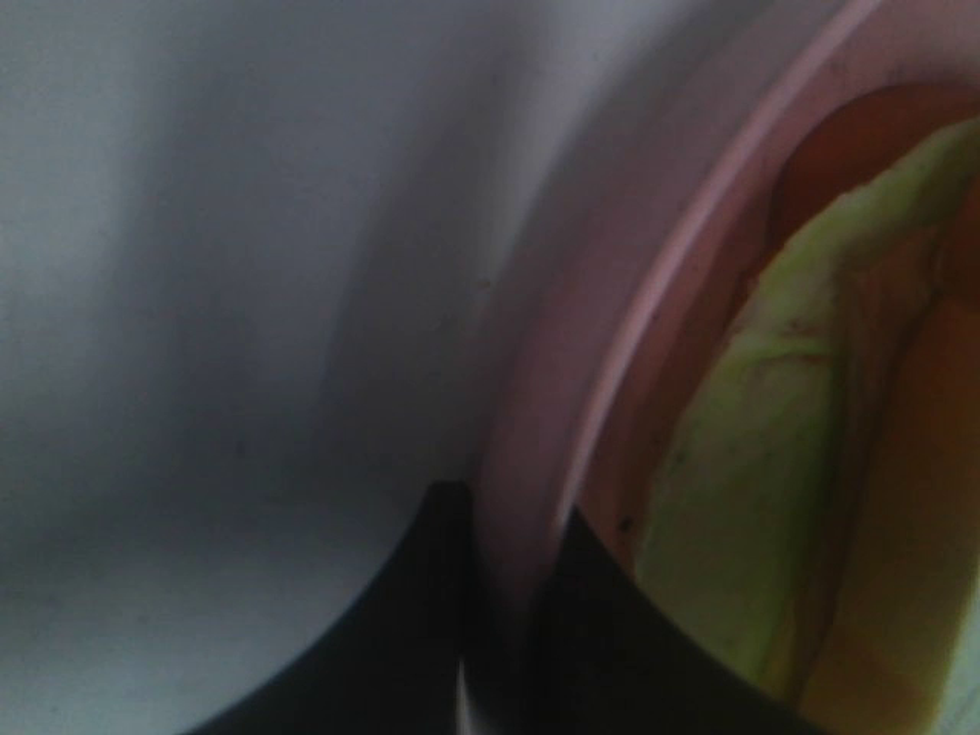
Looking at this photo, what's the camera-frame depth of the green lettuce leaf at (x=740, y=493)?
approx. 0.123 metres
